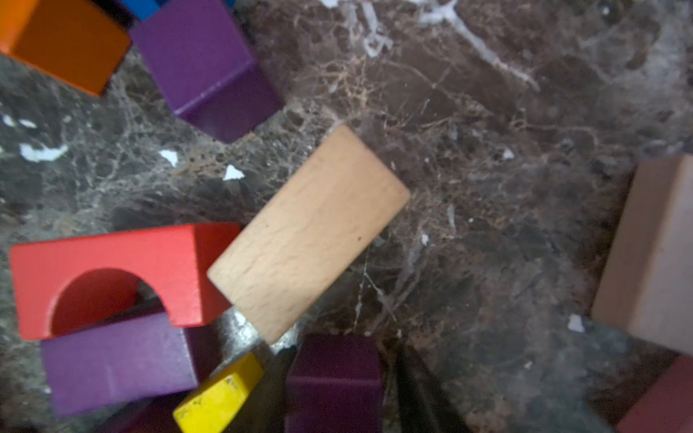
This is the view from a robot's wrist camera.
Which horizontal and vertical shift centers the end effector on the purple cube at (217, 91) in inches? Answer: 1.5 to the left and 3.5 up
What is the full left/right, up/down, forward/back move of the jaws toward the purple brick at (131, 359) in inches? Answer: 3.2 to the left, 0.2 up and 0.1 back
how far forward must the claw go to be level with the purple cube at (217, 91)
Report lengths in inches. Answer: 0.8
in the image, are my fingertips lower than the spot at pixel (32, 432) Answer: no
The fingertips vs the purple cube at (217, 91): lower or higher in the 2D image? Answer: lower
